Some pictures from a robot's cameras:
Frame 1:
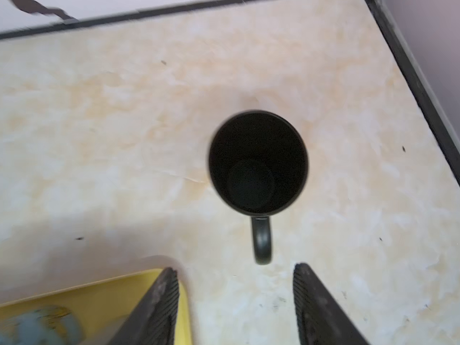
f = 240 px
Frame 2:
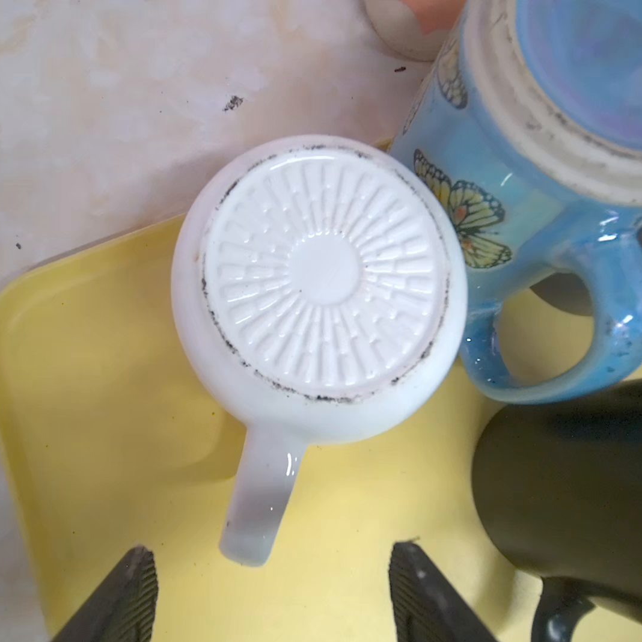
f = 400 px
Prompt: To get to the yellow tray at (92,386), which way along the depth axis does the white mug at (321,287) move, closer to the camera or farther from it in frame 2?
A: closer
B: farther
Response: B

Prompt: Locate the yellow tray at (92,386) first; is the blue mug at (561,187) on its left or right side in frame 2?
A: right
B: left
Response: A

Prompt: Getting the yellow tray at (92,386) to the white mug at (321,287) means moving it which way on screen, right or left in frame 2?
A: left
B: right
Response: B

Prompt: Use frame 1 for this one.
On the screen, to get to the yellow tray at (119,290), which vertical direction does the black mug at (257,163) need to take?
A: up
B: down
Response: B

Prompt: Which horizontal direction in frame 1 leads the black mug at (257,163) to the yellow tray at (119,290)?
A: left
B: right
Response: A

